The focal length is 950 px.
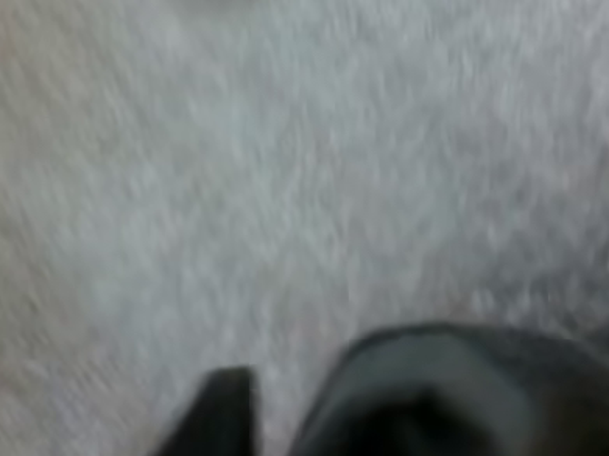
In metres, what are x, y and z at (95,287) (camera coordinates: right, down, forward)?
(-0.054, 0.015, 0.242)

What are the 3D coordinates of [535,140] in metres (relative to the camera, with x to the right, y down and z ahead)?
(0.054, -0.021, 0.226)

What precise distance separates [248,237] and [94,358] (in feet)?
0.16

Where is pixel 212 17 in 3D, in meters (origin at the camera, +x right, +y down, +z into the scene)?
(-0.025, -0.056, 0.252)

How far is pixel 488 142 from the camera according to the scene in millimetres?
229

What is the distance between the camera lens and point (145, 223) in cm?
24.3

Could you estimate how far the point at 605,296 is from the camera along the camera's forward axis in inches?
8.45

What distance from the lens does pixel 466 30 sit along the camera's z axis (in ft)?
0.78

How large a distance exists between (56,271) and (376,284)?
0.276ft

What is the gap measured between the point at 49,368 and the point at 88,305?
19mm

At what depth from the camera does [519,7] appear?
23.5 centimetres

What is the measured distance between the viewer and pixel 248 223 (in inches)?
9.33

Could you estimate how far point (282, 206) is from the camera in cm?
23.6

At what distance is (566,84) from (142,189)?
0.354ft

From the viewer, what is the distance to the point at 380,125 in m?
0.23

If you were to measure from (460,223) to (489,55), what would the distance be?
42mm

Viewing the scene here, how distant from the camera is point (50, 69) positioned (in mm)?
260
